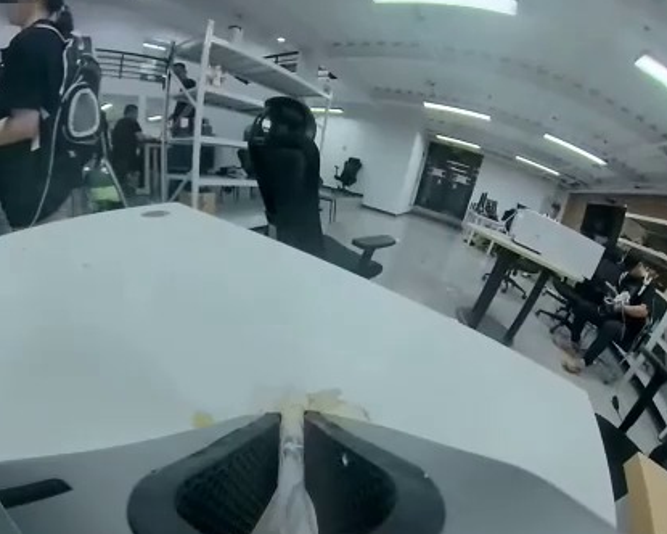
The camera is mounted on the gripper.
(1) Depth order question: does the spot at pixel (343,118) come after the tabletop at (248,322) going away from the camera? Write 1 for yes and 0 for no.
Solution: 1
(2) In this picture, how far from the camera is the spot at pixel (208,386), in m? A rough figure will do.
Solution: 0.12 meters
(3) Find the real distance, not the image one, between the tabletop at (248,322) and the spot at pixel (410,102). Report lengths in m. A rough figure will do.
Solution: 5.86 meters
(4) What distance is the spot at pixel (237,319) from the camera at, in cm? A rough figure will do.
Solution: 18 centimeters
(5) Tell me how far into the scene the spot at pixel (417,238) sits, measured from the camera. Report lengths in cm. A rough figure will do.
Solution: 459 centimeters
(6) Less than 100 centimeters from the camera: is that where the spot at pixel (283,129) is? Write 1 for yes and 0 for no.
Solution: 1
